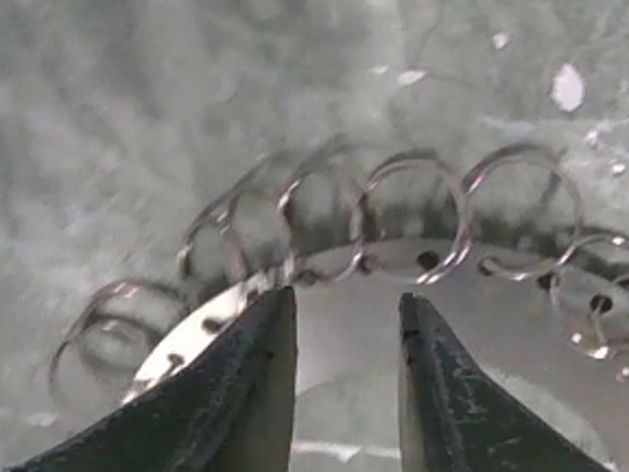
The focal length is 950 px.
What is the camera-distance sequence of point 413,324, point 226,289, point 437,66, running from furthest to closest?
point 226,289, point 437,66, point 413,324

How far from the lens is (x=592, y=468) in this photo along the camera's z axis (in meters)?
0.080

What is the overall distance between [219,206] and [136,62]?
0.032 m

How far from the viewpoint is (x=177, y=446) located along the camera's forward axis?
0.087 m

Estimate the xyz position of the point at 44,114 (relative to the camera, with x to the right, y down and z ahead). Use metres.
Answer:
(-0.051, -0.023, 0.183)

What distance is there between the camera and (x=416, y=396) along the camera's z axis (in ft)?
0.330

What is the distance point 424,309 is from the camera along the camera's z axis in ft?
0.435

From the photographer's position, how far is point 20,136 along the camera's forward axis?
7.30 inches

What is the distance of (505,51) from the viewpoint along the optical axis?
16.6 cm

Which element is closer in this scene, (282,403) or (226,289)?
(282,403)

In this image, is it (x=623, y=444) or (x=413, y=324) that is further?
(x=623, y=444)

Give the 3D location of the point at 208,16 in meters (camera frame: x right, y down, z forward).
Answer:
(-0.019, -0.040, 0.171)

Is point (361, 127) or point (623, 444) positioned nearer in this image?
point (361, 127)

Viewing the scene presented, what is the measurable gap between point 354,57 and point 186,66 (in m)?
0.031

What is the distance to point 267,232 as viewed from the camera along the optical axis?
188mm

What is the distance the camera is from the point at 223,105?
0.178m

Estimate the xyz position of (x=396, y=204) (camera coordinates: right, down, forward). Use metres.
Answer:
(0.016, -0.006, 0.182)

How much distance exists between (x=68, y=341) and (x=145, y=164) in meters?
0.045

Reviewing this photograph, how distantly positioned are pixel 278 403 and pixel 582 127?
0.258ft

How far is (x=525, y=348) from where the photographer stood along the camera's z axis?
0.627 feet

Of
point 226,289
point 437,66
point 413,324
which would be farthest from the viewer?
point 226,289

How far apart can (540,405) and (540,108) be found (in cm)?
6.5

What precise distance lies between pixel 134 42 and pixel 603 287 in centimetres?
10.1
